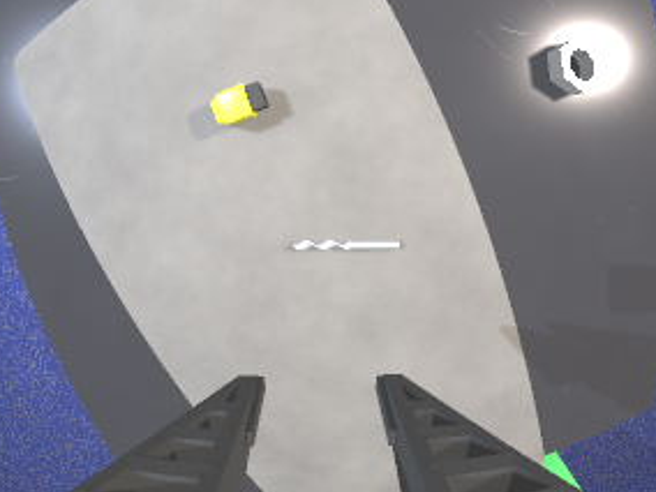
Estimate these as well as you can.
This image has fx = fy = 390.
What's the camera depth reading for the nut at (585, 63) (mm)?

199

Next, the distance between the nut at (585, 63) and the plug at (239, 102). In mm, please.

218

Work out which of the plug at (239, 102) and point (574, 472) is closer to the camera.

plug at (239, 102)

